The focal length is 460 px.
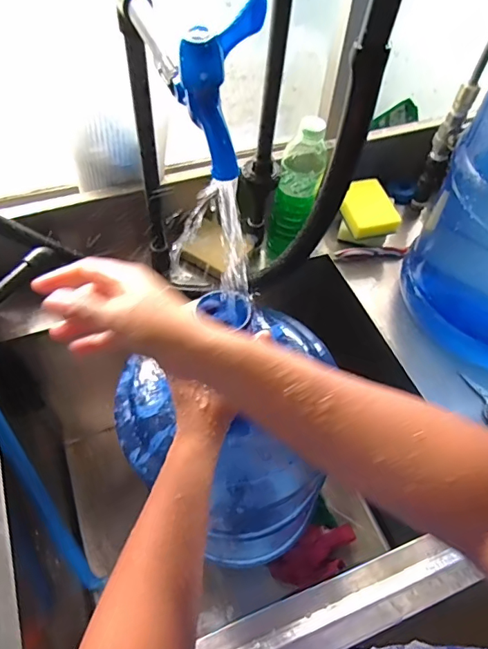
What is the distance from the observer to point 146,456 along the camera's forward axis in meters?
0.456

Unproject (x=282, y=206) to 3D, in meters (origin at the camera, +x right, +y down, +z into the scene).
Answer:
(0.055, -0.168, 0.671)

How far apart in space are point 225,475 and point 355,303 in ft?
1.087

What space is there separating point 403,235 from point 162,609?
765mm

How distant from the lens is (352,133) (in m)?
0.370

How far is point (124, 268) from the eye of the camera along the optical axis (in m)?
0.346

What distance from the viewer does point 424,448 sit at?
277 millimetres

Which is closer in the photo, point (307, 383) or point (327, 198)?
point (307, 383)

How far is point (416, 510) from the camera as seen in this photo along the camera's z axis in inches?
11.38

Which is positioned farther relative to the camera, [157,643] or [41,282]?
[41,282]

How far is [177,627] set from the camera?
0.302m

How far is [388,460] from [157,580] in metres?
0.179

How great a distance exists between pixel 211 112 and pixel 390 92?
0.638m

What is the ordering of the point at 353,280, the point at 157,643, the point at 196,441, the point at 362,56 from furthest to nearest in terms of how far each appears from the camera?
the point at 353,280, the point at 196,441, the point at 362,56, the point at 157,643

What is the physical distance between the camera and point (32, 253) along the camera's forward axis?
0.588 meters

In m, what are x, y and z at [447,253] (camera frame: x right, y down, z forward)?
(0.283, -0.098, 0.650)

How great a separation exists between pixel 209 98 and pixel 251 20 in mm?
53

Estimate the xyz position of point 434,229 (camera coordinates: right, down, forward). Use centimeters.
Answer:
(26.4, -13.0, 64.9)

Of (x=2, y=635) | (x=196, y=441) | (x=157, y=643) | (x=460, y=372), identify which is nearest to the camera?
(x=157, y=643)

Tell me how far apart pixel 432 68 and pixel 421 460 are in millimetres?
775

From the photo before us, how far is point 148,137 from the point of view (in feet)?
1.720

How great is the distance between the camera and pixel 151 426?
1.500 ft

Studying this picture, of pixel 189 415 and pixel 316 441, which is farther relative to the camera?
pixel 189 415
